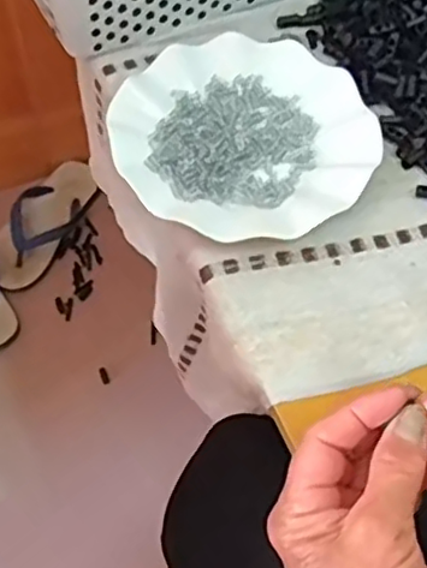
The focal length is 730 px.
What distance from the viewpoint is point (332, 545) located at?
1.012ft

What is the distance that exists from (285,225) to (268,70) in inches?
5.64

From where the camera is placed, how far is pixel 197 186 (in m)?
0.50

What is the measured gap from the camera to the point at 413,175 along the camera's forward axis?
528mm

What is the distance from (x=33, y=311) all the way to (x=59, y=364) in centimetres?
9.1

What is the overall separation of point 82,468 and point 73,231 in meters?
0.35

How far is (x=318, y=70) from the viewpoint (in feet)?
1.80

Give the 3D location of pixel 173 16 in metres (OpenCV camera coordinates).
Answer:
(-0.031, -0.210, 0.578)

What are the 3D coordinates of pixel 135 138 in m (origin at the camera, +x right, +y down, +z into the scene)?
(-0.056, -0.103, 0.519)

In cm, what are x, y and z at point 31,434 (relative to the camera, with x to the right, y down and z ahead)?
(-23.7, 19.7, 94.1)

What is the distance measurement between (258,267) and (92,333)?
55.7 centimetres

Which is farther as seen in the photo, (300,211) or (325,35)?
(325,35)

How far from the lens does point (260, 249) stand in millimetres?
490

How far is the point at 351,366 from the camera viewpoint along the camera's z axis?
451 mm

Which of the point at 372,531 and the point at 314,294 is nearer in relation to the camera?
the point at 372,531

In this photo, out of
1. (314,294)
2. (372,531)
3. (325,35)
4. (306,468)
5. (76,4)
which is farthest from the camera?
(325,35)

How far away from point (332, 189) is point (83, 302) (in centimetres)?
60.0

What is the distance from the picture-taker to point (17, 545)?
88.3 cm

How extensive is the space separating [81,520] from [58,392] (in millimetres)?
169

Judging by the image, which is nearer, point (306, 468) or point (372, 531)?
point (372, 531)

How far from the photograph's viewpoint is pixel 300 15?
608 mm

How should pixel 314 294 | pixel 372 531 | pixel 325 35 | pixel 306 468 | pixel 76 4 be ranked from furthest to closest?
pixel 325 35 → pixel 76 4 → pixel 314 294 → pixel 306 468 → pixel 372 531

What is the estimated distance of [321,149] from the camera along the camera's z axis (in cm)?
52.4
